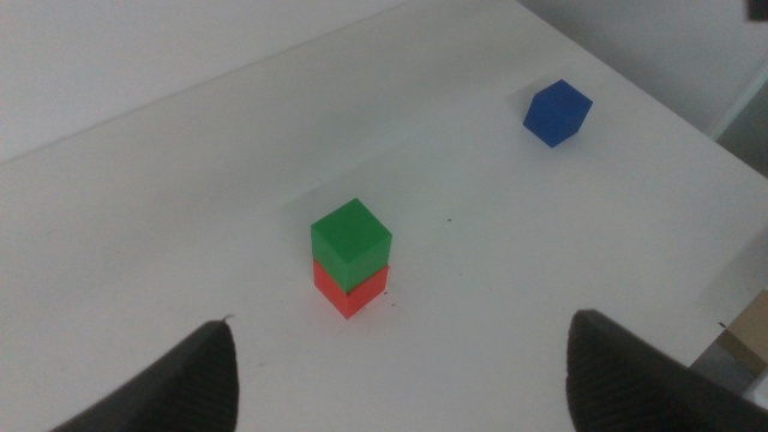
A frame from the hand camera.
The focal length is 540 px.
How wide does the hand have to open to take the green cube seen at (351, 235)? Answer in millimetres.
65

